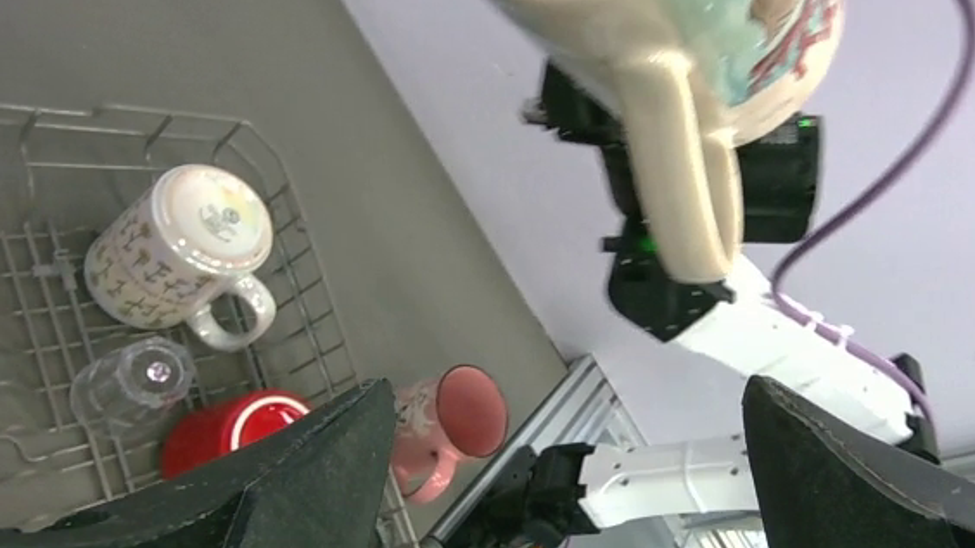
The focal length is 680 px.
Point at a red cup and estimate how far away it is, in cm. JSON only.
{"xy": [213, 433], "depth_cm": 46.1}
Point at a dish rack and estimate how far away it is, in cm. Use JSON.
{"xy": [75, 166], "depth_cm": 53.3}
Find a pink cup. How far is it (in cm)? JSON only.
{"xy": [452, 424], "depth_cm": 61.8}
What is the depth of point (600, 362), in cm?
99.0
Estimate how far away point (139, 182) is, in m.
0.571
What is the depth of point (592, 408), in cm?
94.8
